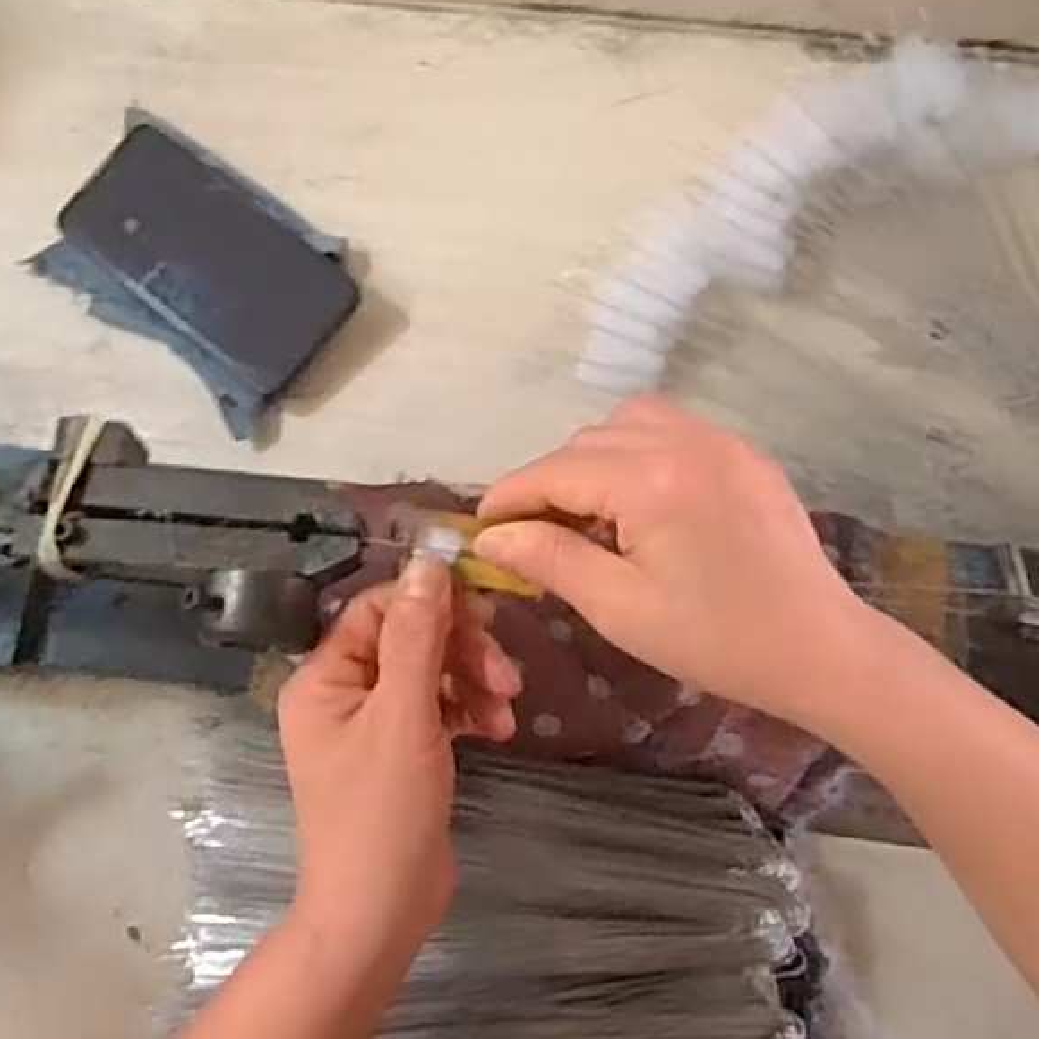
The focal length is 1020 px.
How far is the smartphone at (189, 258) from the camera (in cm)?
53.5
